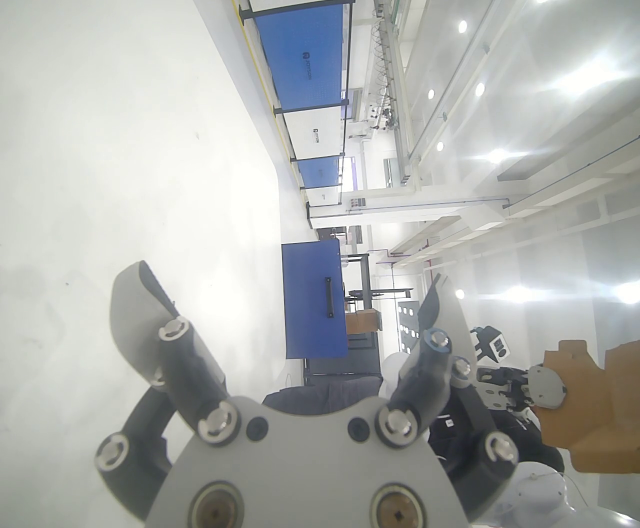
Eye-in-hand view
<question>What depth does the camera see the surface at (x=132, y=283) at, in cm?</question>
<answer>I'd estimate 8.4cm.</answer>
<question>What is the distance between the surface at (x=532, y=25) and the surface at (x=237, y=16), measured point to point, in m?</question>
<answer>Close to 4.437m.</answer>
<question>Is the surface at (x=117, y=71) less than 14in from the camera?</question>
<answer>yes</answer>
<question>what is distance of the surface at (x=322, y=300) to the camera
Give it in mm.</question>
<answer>825mm from the camera.</answer>
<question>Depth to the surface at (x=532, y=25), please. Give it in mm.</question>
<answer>It's about 3154mm away.</answer>
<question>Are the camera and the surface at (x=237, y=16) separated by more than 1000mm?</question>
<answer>yes</answer>
